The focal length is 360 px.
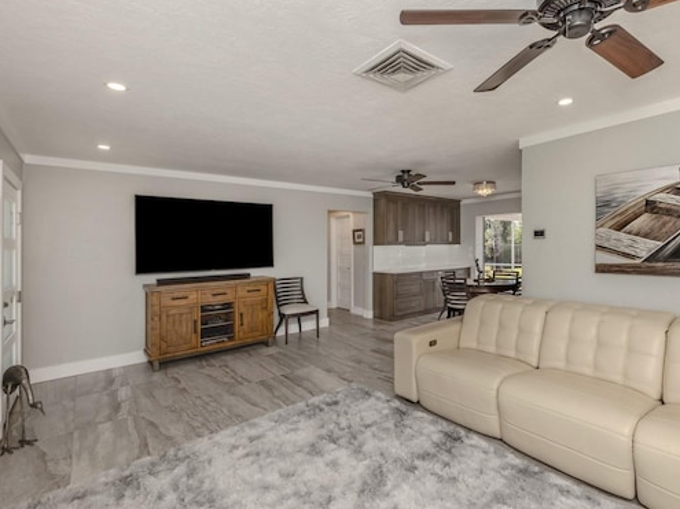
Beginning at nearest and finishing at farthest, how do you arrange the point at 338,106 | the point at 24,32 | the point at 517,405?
the point at 24,32
the point at 517,405
the point at 338,106

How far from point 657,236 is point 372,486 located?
2.76 m

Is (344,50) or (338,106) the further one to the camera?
(338,106)

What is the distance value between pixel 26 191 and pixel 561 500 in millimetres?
5415

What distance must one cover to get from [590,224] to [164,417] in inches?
158

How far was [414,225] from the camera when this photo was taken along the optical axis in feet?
23.8

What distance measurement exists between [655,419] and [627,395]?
29 cm

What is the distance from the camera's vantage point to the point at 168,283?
15.5 feet

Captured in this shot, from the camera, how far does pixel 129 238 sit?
15.2 ft

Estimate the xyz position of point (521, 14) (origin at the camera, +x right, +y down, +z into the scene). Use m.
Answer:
(0.67, -0.88, 1.33)

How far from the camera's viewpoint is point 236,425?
2885 mm

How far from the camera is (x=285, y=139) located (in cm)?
358

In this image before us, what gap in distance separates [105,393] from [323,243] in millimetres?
3656

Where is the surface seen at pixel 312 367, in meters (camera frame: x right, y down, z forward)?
(-0.30, 1.34, 4.27)

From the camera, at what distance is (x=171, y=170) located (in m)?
4.89

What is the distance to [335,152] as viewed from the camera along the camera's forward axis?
4086mm

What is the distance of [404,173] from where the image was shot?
4636 mm

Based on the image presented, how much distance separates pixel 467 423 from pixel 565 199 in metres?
2.20

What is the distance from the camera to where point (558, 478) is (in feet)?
6.65

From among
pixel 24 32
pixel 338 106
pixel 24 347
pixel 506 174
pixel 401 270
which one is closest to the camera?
pixel 24 32

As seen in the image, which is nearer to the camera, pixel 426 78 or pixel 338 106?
pixel 426 78

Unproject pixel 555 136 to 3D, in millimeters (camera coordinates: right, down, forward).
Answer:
(2026, -1097, 3290)

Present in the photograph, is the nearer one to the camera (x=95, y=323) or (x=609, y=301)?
(x=609, y=301)
